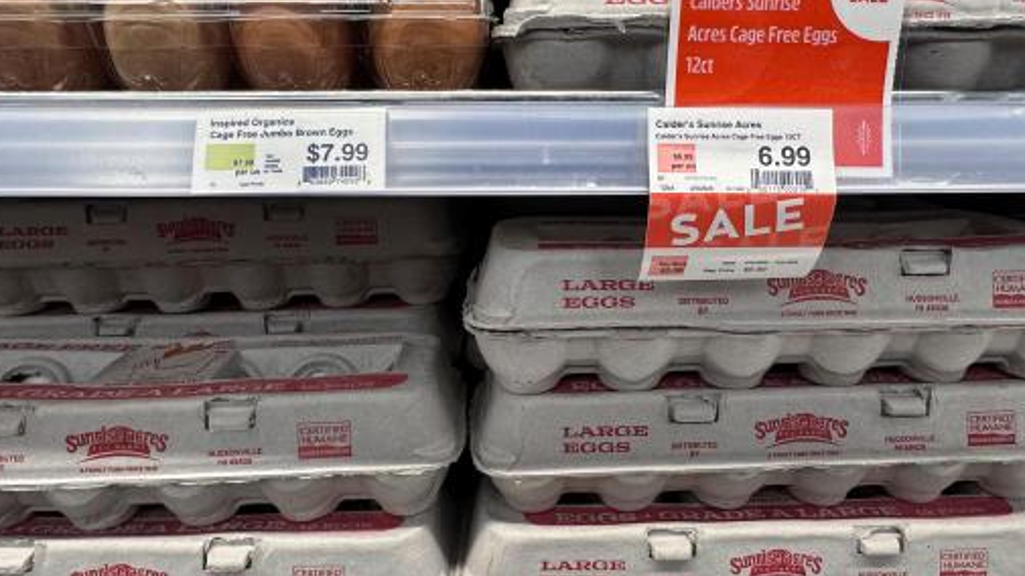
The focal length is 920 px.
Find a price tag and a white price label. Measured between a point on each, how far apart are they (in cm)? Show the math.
Price tag: at (792, 43), depth: about 37.6 cm
White price label: at (291, 151), depth: about 36.9 cm
Difference across the image: about 20.9 cm
Depth difference = 37.6 - 36.9 = 0.7 cm
Distance = sqrt(difference across the image^2 + depth difference^2) = sqrt(20.9^2 + 0.7^2) = 20.9 cm
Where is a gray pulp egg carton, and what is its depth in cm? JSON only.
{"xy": [754, 562], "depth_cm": 44.7}
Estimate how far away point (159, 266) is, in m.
0.52
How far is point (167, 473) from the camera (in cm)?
42.3
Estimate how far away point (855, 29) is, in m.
0.38
